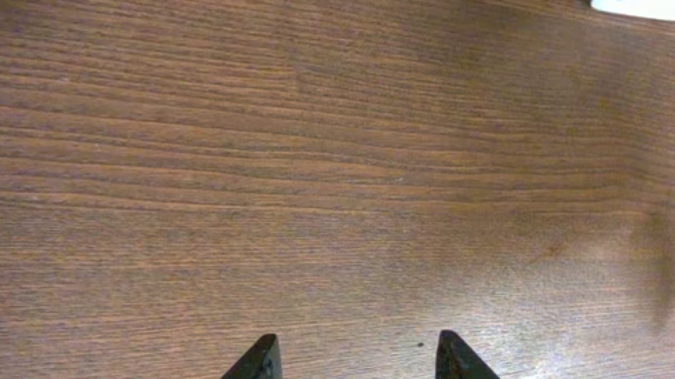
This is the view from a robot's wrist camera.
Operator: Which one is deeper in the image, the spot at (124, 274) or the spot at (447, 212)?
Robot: The spot at (447, 212)
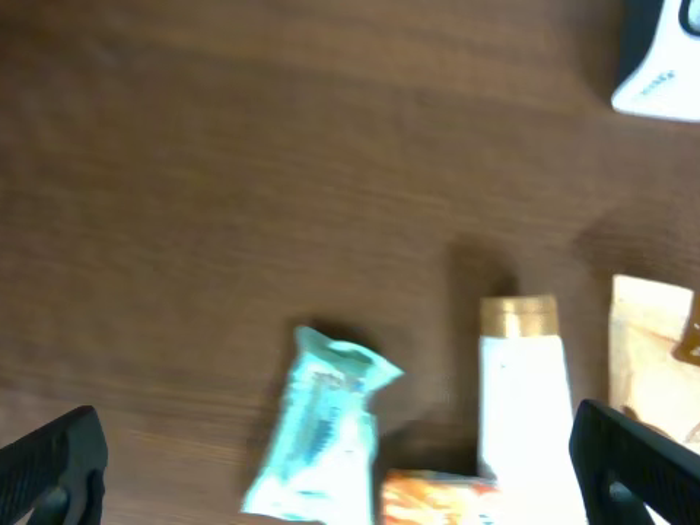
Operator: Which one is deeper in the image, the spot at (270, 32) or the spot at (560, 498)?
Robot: The spot at (270, 32)
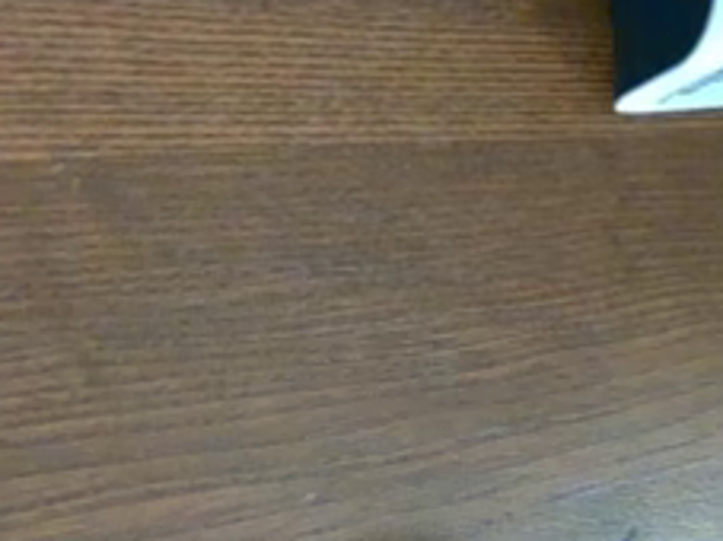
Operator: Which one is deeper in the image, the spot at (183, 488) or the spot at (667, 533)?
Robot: The spot at (667, 533)
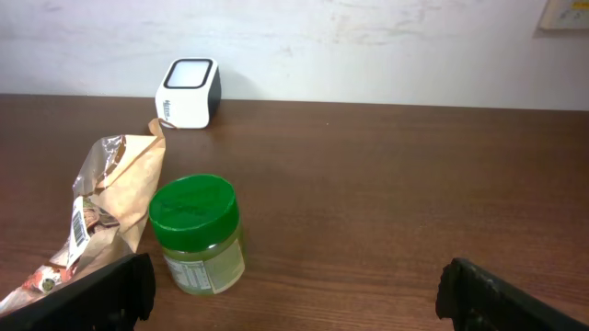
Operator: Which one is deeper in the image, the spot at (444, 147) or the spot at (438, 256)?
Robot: The spot at (444, 147)
